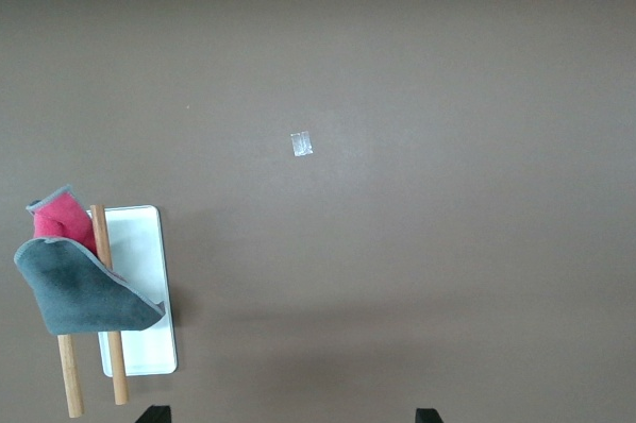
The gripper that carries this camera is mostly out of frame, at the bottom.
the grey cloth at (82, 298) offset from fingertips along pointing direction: 28.2 centimeters
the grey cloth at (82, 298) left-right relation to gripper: left
